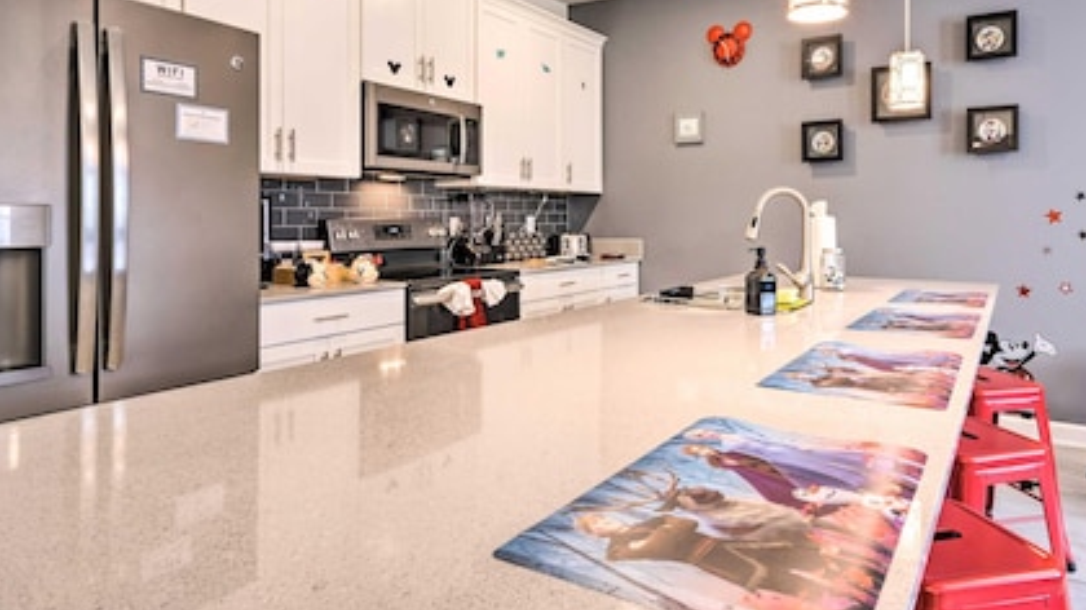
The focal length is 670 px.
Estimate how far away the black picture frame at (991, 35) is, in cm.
356.4
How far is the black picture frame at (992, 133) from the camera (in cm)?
356.4
